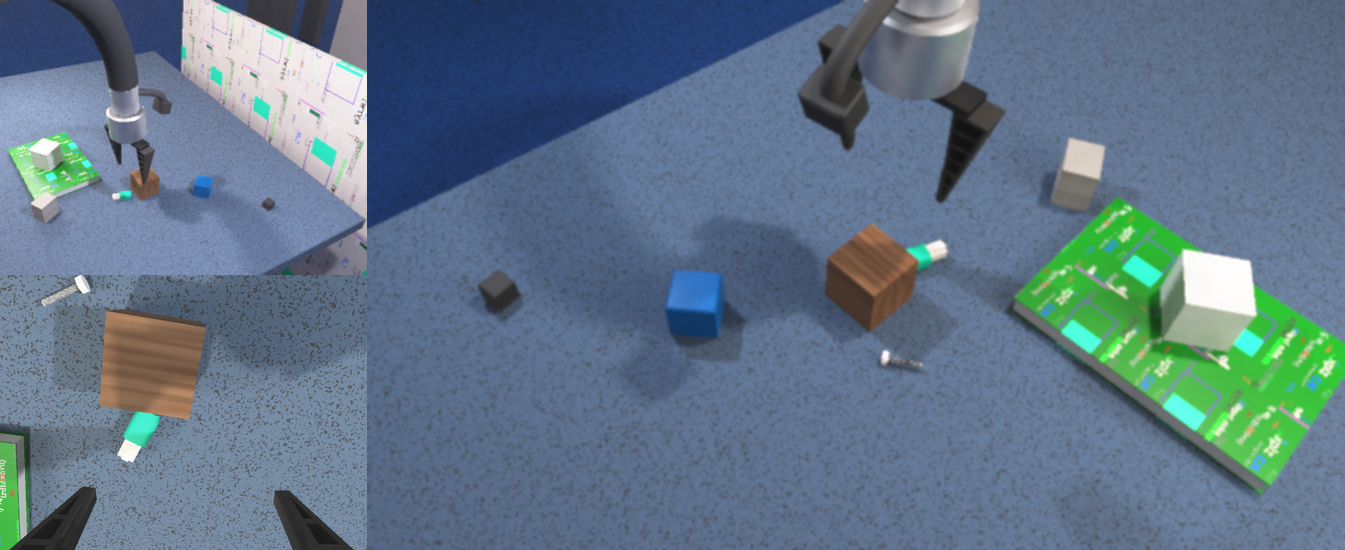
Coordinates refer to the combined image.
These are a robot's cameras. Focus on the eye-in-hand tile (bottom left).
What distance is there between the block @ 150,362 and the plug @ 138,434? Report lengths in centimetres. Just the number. 6.3
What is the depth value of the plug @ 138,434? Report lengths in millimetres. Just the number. 199
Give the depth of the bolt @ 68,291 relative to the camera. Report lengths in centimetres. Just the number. 17.8
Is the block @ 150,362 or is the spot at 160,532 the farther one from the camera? spot at 160,532
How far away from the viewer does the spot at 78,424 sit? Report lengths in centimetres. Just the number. 21.3
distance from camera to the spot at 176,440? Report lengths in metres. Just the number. 0.216
